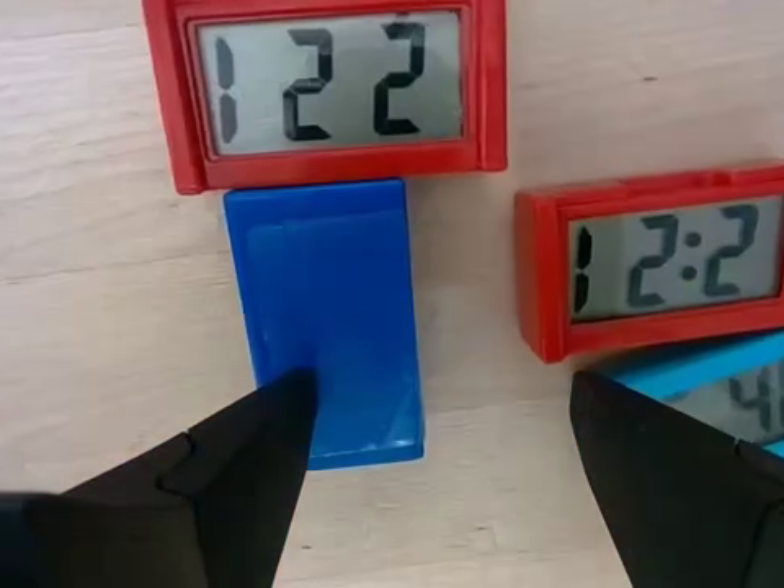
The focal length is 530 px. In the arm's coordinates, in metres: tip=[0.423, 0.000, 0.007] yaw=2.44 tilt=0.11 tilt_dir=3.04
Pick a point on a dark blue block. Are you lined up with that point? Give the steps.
Dark blue block: pixel (322, 311)
Spot straight below the gripper: (429, 363)
Error right in the picture ≈ -0.023 m
Error up in the picture ≈ 0.018 m
Picture right, in the arm's axes = (cos(yaw), sin(yaw)) = (cos(2.44), sin(2.44)) = (-0.764, 0.645)
Picture up, in the arm's axes = (-sin(yaw), cos(yaw)) = (-0.645, -0.764)
Move = error right * picture right + error up * picture up = -0.023 * (-0.764, 0.645) + 0.018 * (-0.645, -0.764) = (0.006, -0.029) m
Target = tip + move = (0.423, 0.000) + (0.006, -0.029) = (0.429, -0.029) m
Length of the move = sqrt(0.006^2 + (-0.029)^2) = 0.030 m
Lined up (within 0.02 m)? 0.030 >= 0.02, so no
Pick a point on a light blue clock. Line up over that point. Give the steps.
Light blue clock: pixel (755, 392)
Spot straight below the gripper: (429, 363)
Error right in the picture ≈ 0.068 m
Error up in the picture ≈ -0.003 m
Picture right, in the arm's axes = (cos(yaw), sin(yaw)) = (cos(2.44), sin(2.44)) = (-0.764, 0.645)
Picture up, in the arm's axes = (-sin(yaw), cos(yaw)) = (-0.645, -0.764)
Move = error right * picture right + error up * picture up = 0.068 * (-0.764, 0.645) + (-0.003) * (-0.645, -0.764) = (-0.050, 0.046) m
Target = tip + move = (0.423, 0.000) + (-0.050, 0.046) = (0.373, 0.046) m
Length of the move = sqrt((-0.050)^2 + 0.046^2) = 0.068 m
Lined up before the move (within 0.02 m)? 0.068 >= 0.02, so no
